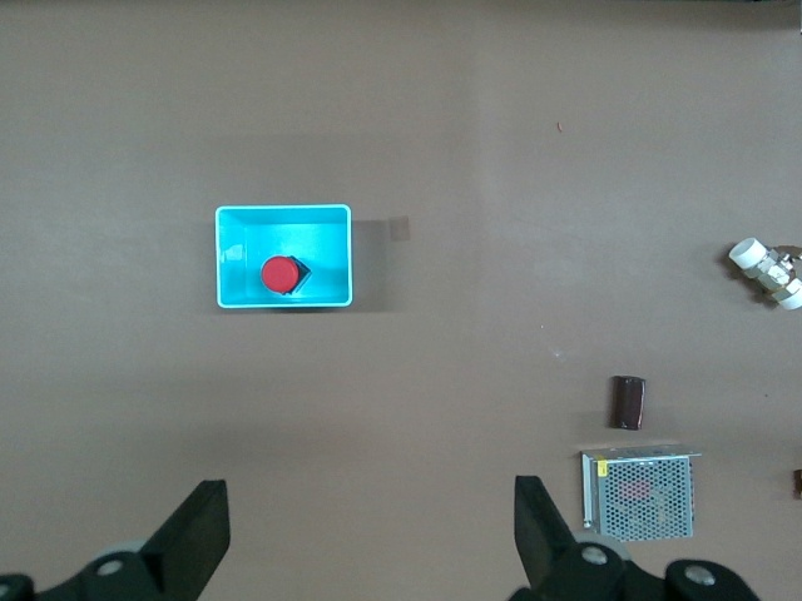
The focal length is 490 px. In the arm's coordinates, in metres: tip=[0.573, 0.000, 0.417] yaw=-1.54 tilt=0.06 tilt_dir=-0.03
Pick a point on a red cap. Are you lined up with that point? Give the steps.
Red cap: at (280, 269)
Going straight down, the gripper lands at: (396, 345)
Offset right in the picture ~ -0.117 m
Offset up in the picture ~ 0.091 m
Picture right, in the arm's axes = (cos(yaw), sin(yaw)) = (cos(-1.54), sin(-1.54)) = (0.031, -1.000)
Picture up, in the arm's axes = (-sin(yaw), cos(yaw)) = (1.000, 0.031)
Move = offset right * picture right + offset up * picture up = -0.117 * (0.031, -1.000) + 0.091 * (1.000, 0.031) = (0.087, 0.120) m
Goal = tip + move = (0.573, 0.000) + (0.087, 0.120) = (0.660, 0.120) m
Distance to move = sqrt(0.087**2 + 0.120**2) = 0.148 m
Lined up (within 0.02 m)? 0.148 >= 0.02, so no
